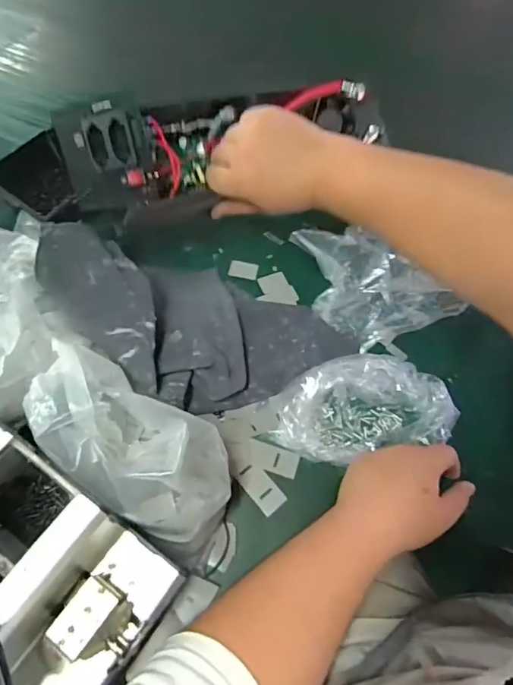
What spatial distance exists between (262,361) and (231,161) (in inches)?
7.98

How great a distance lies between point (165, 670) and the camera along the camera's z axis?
338mm

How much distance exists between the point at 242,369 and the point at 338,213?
7.15 inches

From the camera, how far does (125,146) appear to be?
423mm

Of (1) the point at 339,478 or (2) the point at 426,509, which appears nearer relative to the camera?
(2) the point at 426,509

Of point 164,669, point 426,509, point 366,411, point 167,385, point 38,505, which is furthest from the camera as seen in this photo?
point 366,411

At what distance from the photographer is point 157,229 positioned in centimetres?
59.6

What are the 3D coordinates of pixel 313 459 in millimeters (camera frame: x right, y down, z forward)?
(56, 114, 479)

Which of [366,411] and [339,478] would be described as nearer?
[339,478]

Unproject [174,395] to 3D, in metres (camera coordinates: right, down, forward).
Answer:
(-0.076, 0.049, 0.463)

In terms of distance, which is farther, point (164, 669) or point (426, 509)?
point (426, 509)

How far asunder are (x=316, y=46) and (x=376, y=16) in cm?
18.4

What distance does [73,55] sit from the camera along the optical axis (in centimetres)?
121.7

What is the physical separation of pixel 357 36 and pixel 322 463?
1.29 metres

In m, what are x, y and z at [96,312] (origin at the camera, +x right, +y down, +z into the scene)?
(-0.150, -0.028, 0.465)

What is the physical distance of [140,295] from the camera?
1.575ft

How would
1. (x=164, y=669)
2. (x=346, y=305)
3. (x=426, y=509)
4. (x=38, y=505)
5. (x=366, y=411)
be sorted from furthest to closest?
(x=346, y=305) > (x=366, y=411) > (x=426, y=509) > (x=38, y=505) > (x=164, y=669)

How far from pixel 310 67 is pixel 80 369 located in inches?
54.20

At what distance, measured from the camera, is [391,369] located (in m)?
0.51

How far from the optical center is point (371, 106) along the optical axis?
132.2 centimetres

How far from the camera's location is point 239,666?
334mm

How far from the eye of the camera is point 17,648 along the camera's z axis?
32.8cm

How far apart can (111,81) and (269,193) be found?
109.6 centimetres
